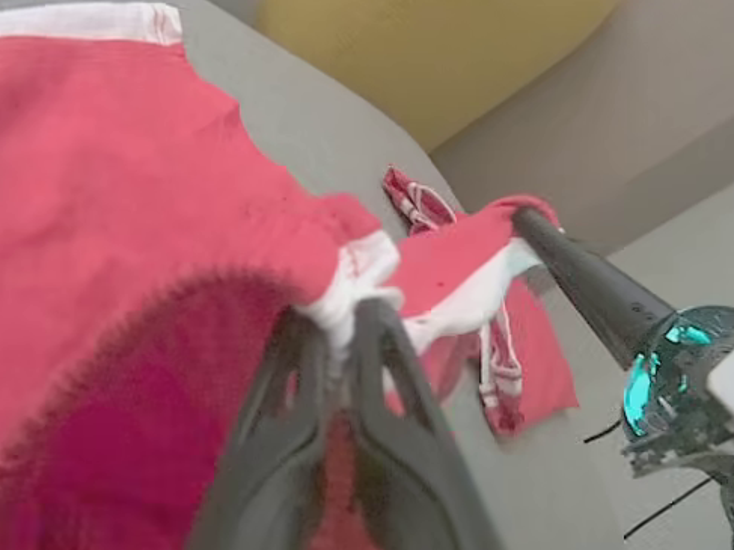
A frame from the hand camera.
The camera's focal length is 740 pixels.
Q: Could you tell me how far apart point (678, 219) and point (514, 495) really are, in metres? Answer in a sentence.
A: Point (678, 219) and point (514, 495) are 0.772 m apart.
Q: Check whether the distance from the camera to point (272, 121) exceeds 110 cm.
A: nope
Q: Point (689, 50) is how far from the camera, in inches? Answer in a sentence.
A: The distance between the lens and point (689, 50) is 34.3 in.
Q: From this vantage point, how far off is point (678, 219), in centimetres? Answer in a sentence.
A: Seen from the camera, point (678, 219) lies at a depth of 111.7 cm.
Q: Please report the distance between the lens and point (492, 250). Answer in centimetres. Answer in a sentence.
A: Point (492, 250) lies at roughly 31.3 cm from the camera.
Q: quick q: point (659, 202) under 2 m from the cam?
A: yep
